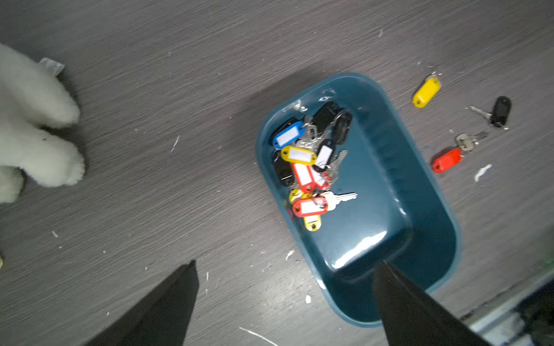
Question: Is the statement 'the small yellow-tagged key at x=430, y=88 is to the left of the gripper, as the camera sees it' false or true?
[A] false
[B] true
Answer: [A]

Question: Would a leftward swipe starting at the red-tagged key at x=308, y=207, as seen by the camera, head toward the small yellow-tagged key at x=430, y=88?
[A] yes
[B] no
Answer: [B]

